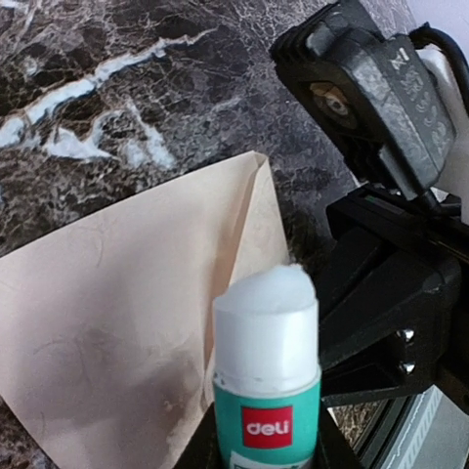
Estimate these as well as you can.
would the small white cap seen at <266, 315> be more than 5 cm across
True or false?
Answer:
False.
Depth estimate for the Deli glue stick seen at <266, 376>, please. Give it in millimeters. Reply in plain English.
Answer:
The range from the camera to the Deli glue stick seen at <266, 376> is 57 mm.
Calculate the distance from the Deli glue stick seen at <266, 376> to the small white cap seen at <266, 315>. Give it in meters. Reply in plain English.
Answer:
In the real scene, the Deli glue stick seen at <266, 376> and the small white cap seen at <266, 315> are separated by 0.012 m, point to point.
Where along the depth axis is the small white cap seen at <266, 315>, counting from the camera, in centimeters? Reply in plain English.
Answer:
From the lens, the small white cap seen at <266, 315> is about 5.6 cm away.
